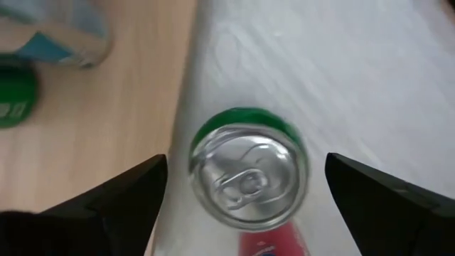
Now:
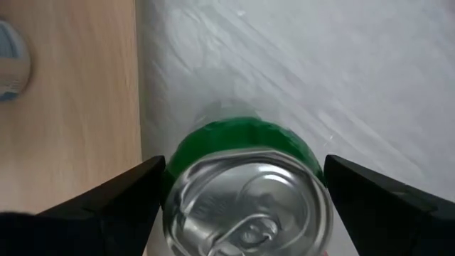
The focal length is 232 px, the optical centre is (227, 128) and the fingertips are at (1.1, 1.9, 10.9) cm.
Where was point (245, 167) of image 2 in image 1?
[252, 137]
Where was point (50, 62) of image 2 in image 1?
[122, 45]
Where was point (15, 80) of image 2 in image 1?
[95, 54]
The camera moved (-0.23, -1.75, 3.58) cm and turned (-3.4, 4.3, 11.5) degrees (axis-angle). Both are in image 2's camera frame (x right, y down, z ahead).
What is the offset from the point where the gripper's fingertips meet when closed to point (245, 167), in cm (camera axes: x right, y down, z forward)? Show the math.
Match in image 1: (252, 137)
Lens distortion: small
With the camera's turn undone = (252, 137) rotated by (3.4, -4.3, -11.5) degrees = (235, 120)
Parallax in y = 120 - 167 = -47 px
Pixels from centre = 120 - 128 = -8 px
Depth = (focal length · move down - pixels from centre · move ahead) / parallax = (232 · (-1.75) - (-8) · 3.58) / (-47) = (-406 - (-28.64)) / (-47) = -377.36 / (-47) = 8.0 cm
Right of the camera = (x - centre x) · depth / focal length = (245 - 227) · 8.0 / 232 = 0.6 cm
Down from the camera = (y - centre y) · depth / focal length = (167 - 128) · 8.0 / 232 = 1.3 cm
Offset = (right, down, depth) - fingertips = (0.6, 1.3, 8.0) - (1.1, 1.9, 10.9) = (-0.5, -0.6, -2.9) cm
Between the fingers? maybe
